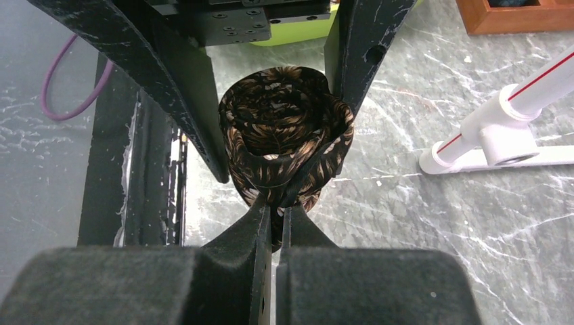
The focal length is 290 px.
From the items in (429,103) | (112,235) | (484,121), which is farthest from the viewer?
(429,103)

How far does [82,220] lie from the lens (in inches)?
14.18

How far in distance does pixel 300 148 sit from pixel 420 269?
0.08m

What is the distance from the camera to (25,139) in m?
0.39

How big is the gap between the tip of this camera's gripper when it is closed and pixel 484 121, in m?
0.21

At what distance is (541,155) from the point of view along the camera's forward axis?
38.8cm

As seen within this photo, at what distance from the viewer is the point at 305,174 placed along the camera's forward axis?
11.2cm

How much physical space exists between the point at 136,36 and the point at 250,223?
0.236 ft

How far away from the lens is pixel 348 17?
0.321 ft

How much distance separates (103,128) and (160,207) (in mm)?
141

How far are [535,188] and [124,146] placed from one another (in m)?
0.56

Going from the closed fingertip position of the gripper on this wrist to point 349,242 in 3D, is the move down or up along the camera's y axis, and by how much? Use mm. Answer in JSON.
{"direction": "down", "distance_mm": 83}

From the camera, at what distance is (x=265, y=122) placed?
0.13 meters

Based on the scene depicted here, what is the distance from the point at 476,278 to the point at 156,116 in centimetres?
47.0

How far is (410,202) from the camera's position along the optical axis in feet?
1.27

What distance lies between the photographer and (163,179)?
1.257 feet

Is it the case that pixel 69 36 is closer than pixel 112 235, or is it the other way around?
pixel 112 235

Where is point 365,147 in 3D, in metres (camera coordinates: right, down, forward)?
(0.102, -0.019, 0.409)

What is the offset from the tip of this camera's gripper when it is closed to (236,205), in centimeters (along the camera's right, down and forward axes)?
(-6.6, 3.8, 22.8)

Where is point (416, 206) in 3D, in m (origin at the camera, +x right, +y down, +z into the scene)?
(0.163, 0.060, 0.384)

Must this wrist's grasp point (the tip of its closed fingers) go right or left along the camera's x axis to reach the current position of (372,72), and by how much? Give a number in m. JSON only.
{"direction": "right", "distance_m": 0.038}

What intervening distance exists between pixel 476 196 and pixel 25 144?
0.61m

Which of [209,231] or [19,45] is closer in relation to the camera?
[209,231]

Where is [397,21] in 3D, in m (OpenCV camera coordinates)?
(0.035, -0.047, 0.098)

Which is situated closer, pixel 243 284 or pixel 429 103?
pixel 243 284

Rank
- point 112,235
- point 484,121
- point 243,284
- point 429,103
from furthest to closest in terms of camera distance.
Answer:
point 429,103
point 112,235
point 484,121
point 243,284

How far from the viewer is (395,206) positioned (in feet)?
1.26
